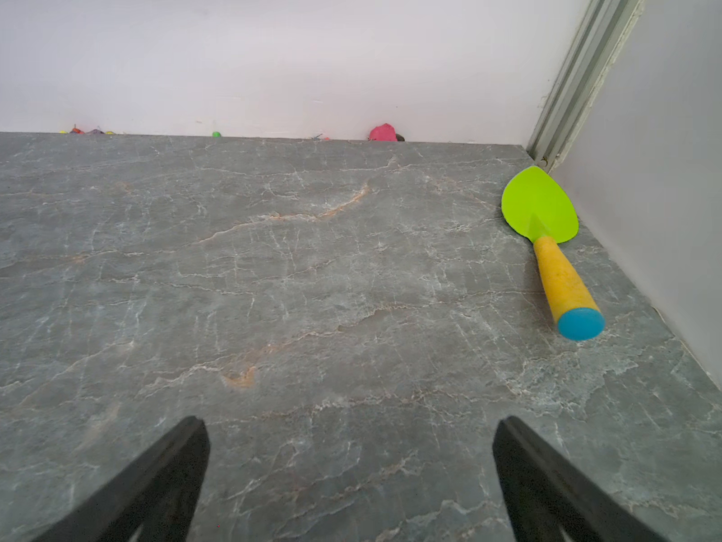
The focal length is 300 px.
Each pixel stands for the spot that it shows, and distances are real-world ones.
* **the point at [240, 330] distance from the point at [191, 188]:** 0.18 metres
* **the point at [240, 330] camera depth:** 0.21 metres
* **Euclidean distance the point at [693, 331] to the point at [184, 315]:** 0.42 metres
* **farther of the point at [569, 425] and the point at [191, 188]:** the point at [191, 188]
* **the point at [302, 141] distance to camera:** 0.39 metres
